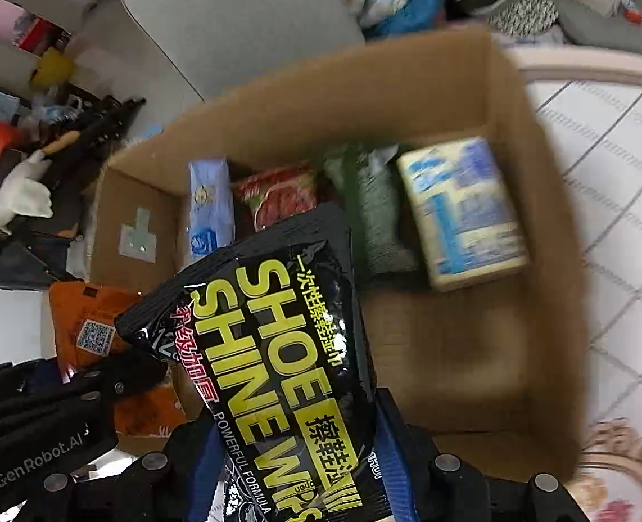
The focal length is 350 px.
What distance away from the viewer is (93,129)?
4.480ft

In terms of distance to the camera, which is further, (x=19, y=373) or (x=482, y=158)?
(x=482, y=158)

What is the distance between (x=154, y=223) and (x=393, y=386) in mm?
272

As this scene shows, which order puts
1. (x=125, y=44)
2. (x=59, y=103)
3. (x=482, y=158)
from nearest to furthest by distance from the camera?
(x=482, y=158) → (x=59, y=103) → (x=125, y=44)

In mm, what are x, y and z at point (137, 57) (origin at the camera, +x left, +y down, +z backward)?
(1180, -1420, -1800)

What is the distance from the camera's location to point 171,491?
0.201 feet

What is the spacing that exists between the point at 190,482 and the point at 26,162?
170.7 cm

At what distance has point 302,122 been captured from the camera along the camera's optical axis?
26.0 centimetres

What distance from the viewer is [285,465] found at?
0.318 feet

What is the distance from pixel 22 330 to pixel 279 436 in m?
2.351

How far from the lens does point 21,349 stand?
1493mm

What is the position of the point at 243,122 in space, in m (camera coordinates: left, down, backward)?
(0.059, -0.110, -0.253)

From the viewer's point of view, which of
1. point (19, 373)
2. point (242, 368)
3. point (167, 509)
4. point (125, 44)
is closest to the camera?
point (167, 509)

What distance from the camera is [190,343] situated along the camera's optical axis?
9.6cm

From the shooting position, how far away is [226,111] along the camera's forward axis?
0.785 feet

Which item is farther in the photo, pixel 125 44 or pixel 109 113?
pixel 125 44

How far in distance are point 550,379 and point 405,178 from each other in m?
0.163

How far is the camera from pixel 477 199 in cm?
20.5

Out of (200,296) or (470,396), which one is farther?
(470,396)

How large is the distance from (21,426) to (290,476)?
87 millimetres

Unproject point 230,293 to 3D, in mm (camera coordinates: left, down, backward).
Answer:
(26, 9, -98)

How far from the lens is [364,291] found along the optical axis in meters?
0.265

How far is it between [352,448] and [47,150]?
1.784 meters
